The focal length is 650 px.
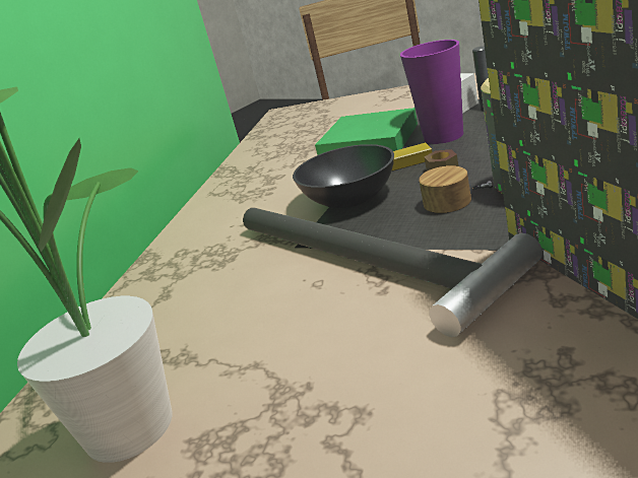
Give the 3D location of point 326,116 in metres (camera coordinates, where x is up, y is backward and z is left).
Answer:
(0.197, -1.033, -0.012)

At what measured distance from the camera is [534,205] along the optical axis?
1.650 ft

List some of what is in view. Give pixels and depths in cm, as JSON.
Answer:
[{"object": "nut", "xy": [441, 159], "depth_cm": 71.5}, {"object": "cylinder", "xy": [445, 189], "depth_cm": 62.5}, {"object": "hammer", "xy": [415, 264], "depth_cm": 52.8}, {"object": "cup", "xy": [436, 88], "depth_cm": 76.8}]

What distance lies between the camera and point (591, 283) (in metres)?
0.471

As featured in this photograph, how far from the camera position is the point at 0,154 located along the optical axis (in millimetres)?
355

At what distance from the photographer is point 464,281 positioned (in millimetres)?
477

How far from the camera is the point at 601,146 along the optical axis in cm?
40.7

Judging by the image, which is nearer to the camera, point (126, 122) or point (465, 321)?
point (465, 321)

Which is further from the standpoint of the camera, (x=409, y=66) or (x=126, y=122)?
(x=126, y=122)

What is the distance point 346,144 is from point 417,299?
1.154 ft

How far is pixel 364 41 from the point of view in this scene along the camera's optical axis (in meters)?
2.423

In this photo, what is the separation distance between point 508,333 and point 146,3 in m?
0.742

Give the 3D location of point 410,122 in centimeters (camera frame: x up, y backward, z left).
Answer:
(15.5, -86.0, -12.2)

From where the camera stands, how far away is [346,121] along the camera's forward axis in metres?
0.897

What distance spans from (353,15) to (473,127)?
66.78 inches

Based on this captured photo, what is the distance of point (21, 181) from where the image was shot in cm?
37.7

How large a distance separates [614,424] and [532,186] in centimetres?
19.2
